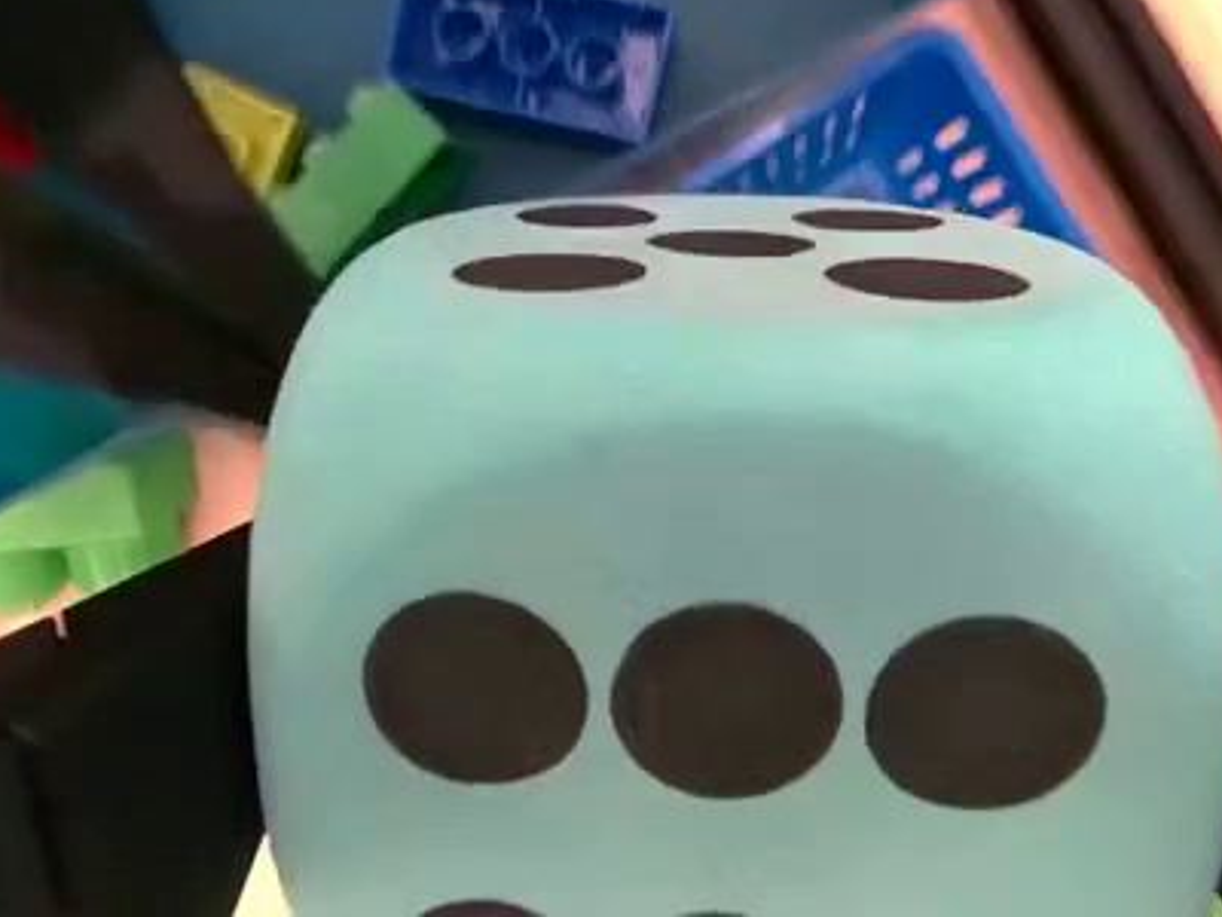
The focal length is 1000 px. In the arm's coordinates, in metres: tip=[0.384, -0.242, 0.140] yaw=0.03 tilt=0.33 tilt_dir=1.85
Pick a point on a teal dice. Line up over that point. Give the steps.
Teal dice: at (746, 615)
Spot straight below the gripper: (717, 539)
Offset right in the picture ~ 0.002 m
Offset up in the picture ~ 0.003 m
Picture right, in the arm's axes = (cos(yaw), sin(yaw)) = (cos(0.03), sin(0.03)) = (1.000, 0.030)
Picture up, in the arm's axes = (-sin(yaw), cos(yaw)) = (-0.030, 1.000)
Move = offset right * picture right + offset up * picture up = 0.002 * (1.000, 0.030) + 0.003 * (-0.030, 1.000) = (0.002, 0.003) m
Target = tip + move = (0.384, -0.242) + (0.002, 0.003) = (0.386, -0.239) m
Length of the move = sqrt(0.002**2 + 0.003**2) = 0.004 m
Lined up to begin with (within 0.02 m)? 0.004 < 0.02, so yes
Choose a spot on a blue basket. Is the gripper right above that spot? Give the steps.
Blue basket: at (908, 142)
Spot straight below the gripper: (717, 539)
Offset right in the picture ~ 0.045 m
Offset up in the picture ~ 0.066 m
Picture right, in the arm's axes = (cos(yaw), sin(yaw)) = (cos(0.03), sin(0.03)) = (1.000, 0.030)
Picture up, in the arm's axes = (-sin(yaw), cos(yaw)) = (-0.030, 1.000)
Move = offset right * picture right + offset up * picture up = 0.045 * (1.000, 0.030) + 0.066 * (-0.030, 1.000) = (0.043, 0.067) m
Target = tip + move = (0.384, -0.242) + (0.043, 0.067) = (0.427, -0.175) m
Length of the move = sqrt(0.043**2 + 0.067**2) = 0.080 m
Lined up (within 0.02 m)? 0.080 >= 0.02, so no
